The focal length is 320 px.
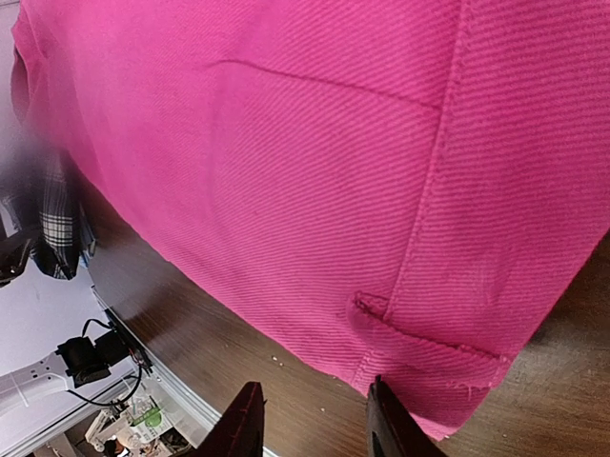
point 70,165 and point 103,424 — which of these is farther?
point 103,424

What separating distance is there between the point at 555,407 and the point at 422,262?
0.085 meters

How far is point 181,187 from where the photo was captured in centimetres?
14.8

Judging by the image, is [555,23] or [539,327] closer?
[555,23]

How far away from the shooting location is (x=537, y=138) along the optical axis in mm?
49

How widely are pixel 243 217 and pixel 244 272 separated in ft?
0.092

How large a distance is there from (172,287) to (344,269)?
0.653 feet

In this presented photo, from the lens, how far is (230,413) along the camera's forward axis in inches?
2.83

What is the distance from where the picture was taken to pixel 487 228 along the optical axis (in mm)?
63

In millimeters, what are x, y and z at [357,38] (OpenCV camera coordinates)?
(11, -41, 62)

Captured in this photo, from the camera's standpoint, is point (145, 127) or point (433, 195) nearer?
point (433, 195)

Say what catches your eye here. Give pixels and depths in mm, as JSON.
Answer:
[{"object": "trousers", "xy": [315, 162], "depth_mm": 85}]

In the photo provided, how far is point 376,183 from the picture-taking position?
0.075 m

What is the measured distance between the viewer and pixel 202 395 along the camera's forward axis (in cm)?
35.4

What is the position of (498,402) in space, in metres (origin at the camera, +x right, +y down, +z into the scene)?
(0.073, 0.068, 0.097)

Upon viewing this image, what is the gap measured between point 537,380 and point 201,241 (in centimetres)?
15.6

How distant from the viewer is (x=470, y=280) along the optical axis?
0.070 m

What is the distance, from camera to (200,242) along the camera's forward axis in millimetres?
154
